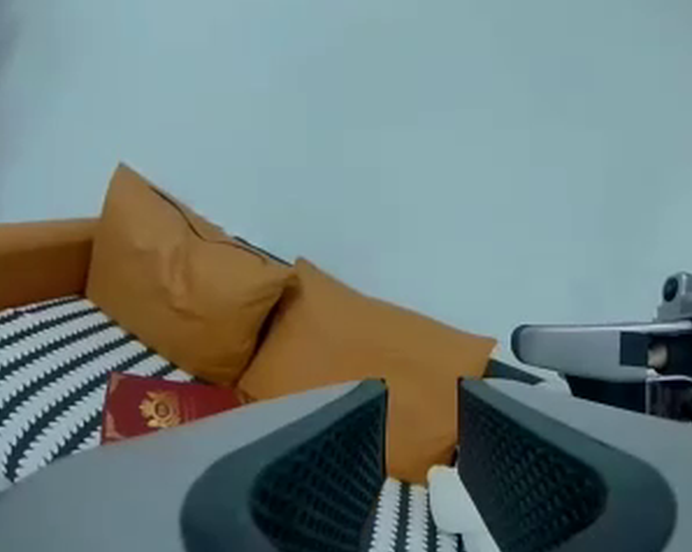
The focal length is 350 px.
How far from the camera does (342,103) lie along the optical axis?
32.63 inches

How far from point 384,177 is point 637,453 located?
85.2 centimetres

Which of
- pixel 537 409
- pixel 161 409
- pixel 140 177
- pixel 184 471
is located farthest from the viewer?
pixel 140 177

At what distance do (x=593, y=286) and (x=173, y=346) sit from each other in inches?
41.84

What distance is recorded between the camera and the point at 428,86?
0.756 meters

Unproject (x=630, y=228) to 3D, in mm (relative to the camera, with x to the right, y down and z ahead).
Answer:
(747, -101, 739)

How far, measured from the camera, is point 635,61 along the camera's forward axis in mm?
595

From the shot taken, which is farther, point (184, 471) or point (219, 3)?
point (219, 3)

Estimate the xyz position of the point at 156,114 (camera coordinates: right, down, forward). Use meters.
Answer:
(-0.604, -0.471, 0.983)

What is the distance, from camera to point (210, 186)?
1001 mm

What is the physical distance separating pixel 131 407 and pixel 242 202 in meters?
0.591

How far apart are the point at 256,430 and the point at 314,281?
76.5 cm

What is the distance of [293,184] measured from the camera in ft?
3.060

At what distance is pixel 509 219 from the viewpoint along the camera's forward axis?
813mm

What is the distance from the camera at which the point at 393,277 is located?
934 millimetres

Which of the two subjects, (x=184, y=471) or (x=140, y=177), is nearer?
(x=184, y=471)

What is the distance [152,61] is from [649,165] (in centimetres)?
148.6

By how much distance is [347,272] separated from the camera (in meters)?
0.965

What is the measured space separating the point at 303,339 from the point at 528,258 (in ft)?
1.941

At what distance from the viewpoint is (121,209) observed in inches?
30.99

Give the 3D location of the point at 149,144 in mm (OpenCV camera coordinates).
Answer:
(-629, -384, 1016)

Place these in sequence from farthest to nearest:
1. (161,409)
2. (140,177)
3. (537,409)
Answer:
(140,177) → (161,409) → (537,409)

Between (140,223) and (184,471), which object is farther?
(140,223)
